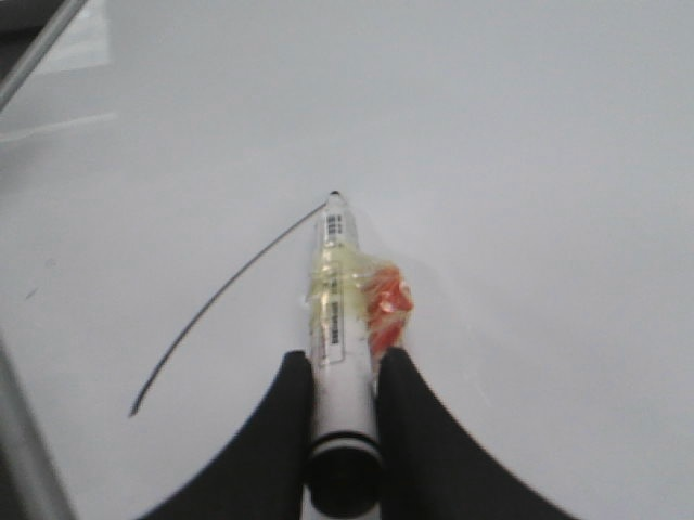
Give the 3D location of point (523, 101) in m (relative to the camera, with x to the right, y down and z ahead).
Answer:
(0.067, -0.057, 0.207)

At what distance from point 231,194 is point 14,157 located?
18.9cm

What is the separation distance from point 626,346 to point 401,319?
2.65 inches

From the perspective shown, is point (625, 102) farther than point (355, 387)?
Yes

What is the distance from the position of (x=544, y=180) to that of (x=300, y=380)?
131 millimetres

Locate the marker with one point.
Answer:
(338, 326)

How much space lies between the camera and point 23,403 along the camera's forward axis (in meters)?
0.263

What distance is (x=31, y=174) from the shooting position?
332 millimetres

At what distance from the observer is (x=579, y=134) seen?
0.629 ft

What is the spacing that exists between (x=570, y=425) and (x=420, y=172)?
10.6 cm

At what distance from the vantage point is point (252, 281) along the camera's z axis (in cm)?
23.1

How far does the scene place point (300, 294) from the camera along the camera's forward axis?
8.60 inches

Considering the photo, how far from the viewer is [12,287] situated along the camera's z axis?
0.301 metres

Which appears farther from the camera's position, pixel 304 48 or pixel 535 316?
pixel 304 48

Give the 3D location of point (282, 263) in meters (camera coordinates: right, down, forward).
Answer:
(-0.030, 0.006, 0.228)

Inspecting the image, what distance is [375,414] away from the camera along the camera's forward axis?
104 mm

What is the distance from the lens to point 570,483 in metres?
0.155

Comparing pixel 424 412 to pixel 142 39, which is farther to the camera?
pixel 142 39
